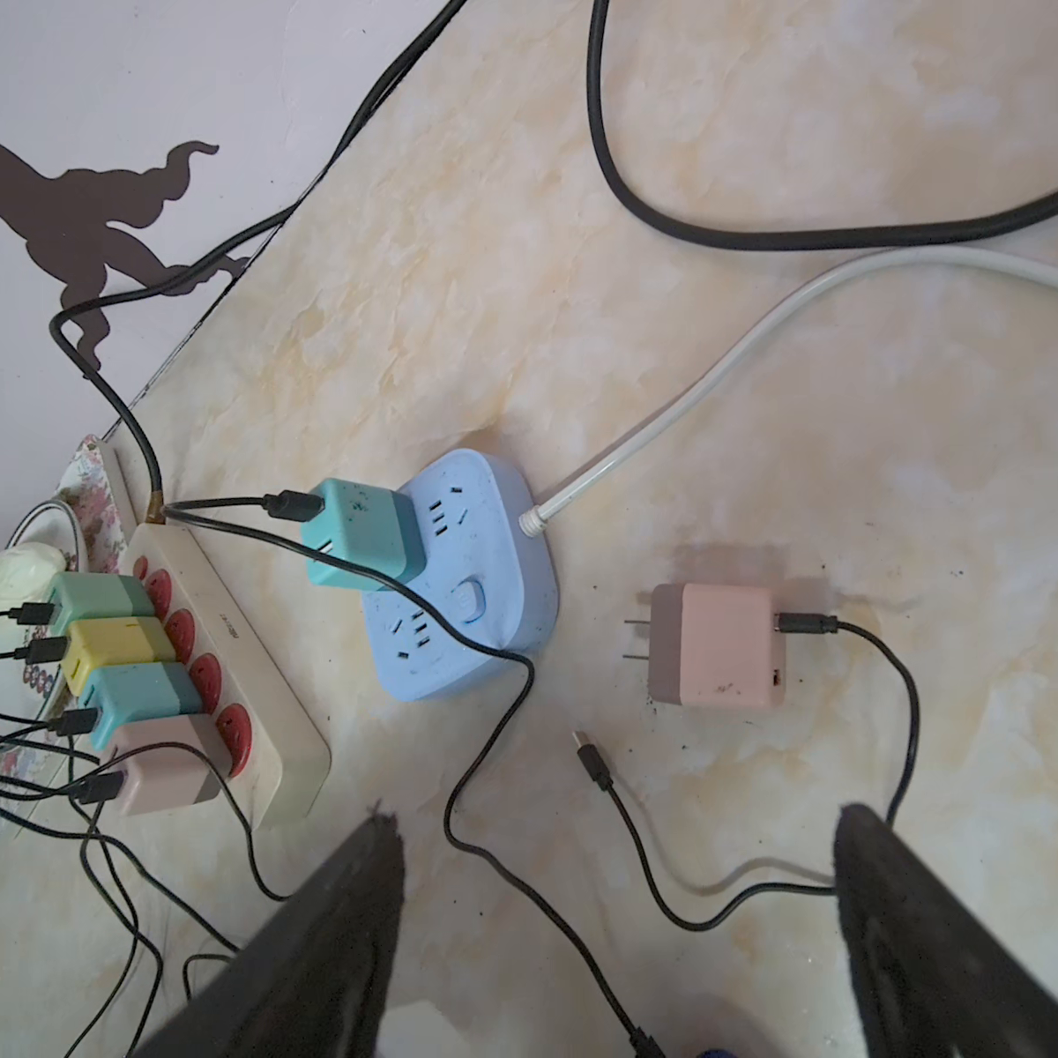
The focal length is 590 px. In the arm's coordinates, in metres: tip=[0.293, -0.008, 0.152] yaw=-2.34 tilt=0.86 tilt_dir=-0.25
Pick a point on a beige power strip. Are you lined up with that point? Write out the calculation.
Beige power strip: at (278, 747)
Where the gripper would land if lowered straight down: (820, 754)
Error right in the picture ≈ -0.282 m
Error up in the picture ≈ -0.012 m
Picture right, in the arm's axes = (cos(yaw), sin(yaw)) = (cos(-2.34), sin(-2.34)) = (-0.696, -0.718)
Picture up, in the arm's axes = (-sin(yaw), cos(yaw)) = (0.718, -0.696)
Move = error right * picture right + error up * picture up = -0.282 * (-0.696, -0.718) + (-0.012) * (0.718, -0.696) = (0.188, 0.211) m
Goal = tip + move = (0.293, -0.008) + (0.188, 0.211) = (0.481, 0.203) m
Length of the move = sqrt(0.188^2 + 0.211^2) = 0.283 m
Lined up (within 0.02 m)? 0.283 >= 0.02, so no
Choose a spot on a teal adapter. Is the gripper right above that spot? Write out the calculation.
Teal adapter: at (366, 531)
Where the gripper would land if lowered straight down: (820, 754)
Error right in the picture ≈ -0.173 m
Error up in the picture ≈ 0.082 m
Picture right, in the arm's axes = (cos(yaw), sin(yaw)) = (cos(-2.34), sin(-2.34)) = (-0.696, -0.718)
Picture up, in the arm's axes = (-sin(yaw), cos(yaw)) = (0.718, -0.696)
Move = error right * picture right + error up * picture up = -0.173 * (-0.696, -0.718) + 0.082 * (0.718, -0.696) = (0.179, 0.067) m
Goal = tip + move = (0.293, -0.008) + (0.179, 0.067) = (0.472, 0.059) m
Length of the move = sqrt(0.179^2 + 0.067^2) = 0.191 m
Lined up (within 0.02 m)? 0.191 >= 0.02, so no
